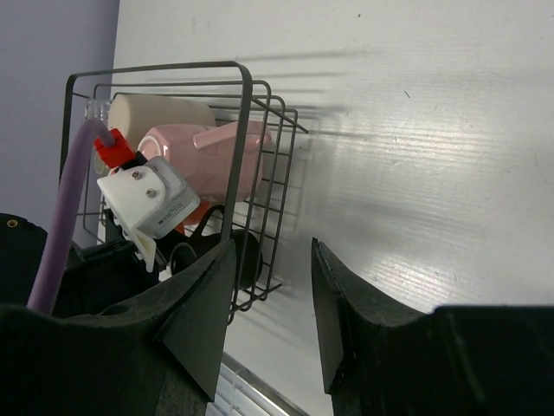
<question>From the camera, how far is pixel <149, 399>?</question>
<answer>6.6 cm</answer>
<question>Could you check if pixel <318, 48> is closer to the camera than 90 cm? Write 1 for yes and 0 for no.</question>
<answer>1</answer>
<question>At what distance from the camera does pixel <274, 367> appear?</question>
<answer>39.7 cm</answer>
<question>Which is nearer to us in this shot, pixel <426, 234> or pixel <165, 364>?</question>
<answer>Pixel <165, 364></answer>
<question>Please determine whether pixel <157, 304> is closer to the camera than pixel <466, 165>. Write 1 for yes and 0 for no.</question>
<answer>1</answer>
